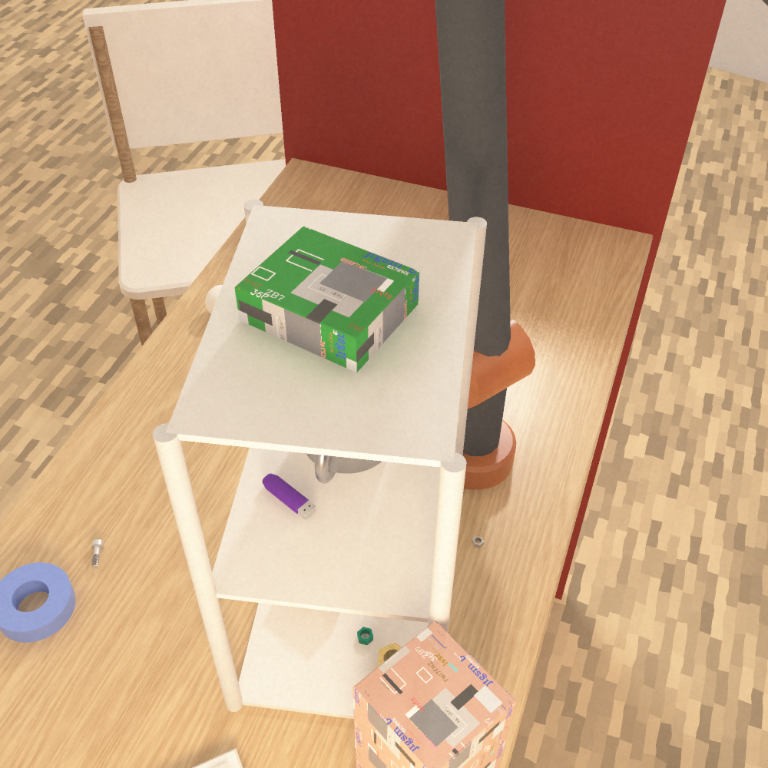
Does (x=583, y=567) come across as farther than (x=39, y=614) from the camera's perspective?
Yes

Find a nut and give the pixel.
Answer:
(365, 631)

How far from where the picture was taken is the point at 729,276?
2595 mm

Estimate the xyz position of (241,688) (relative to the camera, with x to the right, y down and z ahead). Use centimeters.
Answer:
(-12.0, 25.6, 77.2)

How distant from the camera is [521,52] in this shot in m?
1.109

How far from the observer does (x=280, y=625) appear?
2.666 feet

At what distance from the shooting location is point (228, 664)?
0.707 meters

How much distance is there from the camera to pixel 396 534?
0.676 metres

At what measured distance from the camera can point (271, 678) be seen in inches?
30.64

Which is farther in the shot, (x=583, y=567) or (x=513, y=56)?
(x=583, y=567)

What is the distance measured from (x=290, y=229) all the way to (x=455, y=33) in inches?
7.05

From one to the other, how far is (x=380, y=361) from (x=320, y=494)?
0.179 m

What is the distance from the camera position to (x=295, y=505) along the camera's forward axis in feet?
2.238

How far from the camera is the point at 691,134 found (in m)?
3.117

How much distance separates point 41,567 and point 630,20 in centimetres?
84.9

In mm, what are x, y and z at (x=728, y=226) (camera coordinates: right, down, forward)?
(1032, -471, 2755)

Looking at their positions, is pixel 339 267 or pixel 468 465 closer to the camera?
pixel 339 267

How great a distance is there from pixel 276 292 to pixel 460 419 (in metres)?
0.287
